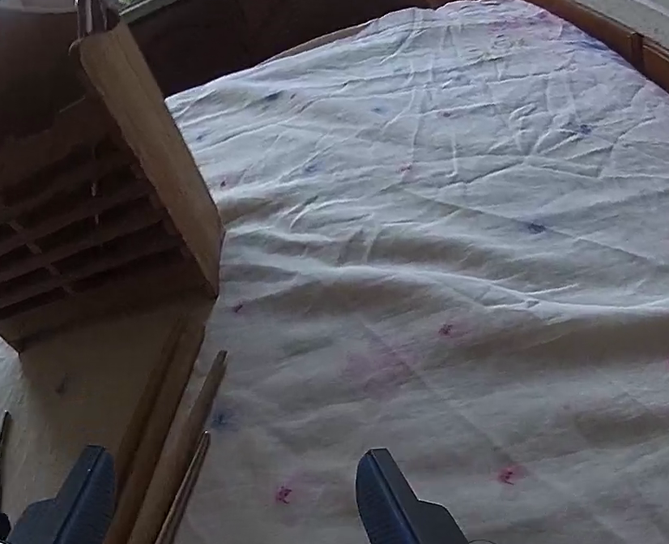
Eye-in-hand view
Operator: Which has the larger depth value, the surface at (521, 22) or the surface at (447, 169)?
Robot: the surface at (521, 22)
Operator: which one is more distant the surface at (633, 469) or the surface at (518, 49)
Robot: the surface at (518, 49)
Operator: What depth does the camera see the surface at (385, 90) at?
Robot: 344 mm
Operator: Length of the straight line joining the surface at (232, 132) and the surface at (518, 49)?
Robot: 236 mm
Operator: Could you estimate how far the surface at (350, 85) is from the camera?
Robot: 363 mm
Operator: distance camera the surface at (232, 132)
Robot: 358 mm
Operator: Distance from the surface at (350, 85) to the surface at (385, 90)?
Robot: 33 mm
